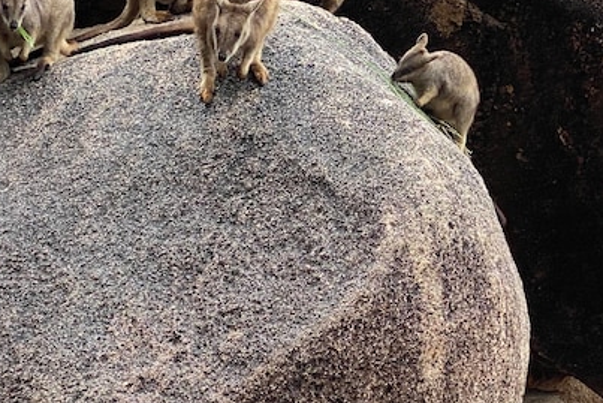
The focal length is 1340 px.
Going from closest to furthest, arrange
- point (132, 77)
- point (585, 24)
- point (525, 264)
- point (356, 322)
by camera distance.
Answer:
point (356, 322)
point (132, 77)
point (585, 24)
point (525, 264)

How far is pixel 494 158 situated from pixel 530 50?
0.79 m

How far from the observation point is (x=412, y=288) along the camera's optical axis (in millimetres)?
4338

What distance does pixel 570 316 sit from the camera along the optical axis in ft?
27.0

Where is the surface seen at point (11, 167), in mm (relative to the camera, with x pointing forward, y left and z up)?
(4859, 1023, 125)

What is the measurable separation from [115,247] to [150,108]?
612 mm

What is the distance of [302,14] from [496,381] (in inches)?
67.3

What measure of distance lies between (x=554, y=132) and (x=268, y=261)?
3221mm

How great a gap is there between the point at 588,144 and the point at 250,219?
3.24m

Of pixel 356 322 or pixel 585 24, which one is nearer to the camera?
pixel 356 322

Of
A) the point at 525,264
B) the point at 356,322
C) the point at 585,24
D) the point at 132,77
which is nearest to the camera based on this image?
the point at 356,322

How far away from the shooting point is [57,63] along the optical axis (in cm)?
531

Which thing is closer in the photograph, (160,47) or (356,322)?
(356,322)

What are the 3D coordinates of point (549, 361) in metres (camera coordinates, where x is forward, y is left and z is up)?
(8.75, -1.63, -1.05)

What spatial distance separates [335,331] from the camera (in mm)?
4235

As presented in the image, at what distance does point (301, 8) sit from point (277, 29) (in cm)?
40

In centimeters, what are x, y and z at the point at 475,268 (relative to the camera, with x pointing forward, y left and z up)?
(454, -59, -23)

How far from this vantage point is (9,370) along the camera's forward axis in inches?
168

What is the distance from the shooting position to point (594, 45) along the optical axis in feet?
22.1

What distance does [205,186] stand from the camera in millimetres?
4595

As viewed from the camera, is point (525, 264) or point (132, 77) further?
point (525, 264)

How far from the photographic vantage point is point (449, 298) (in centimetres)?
443

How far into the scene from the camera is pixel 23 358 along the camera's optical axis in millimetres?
4285
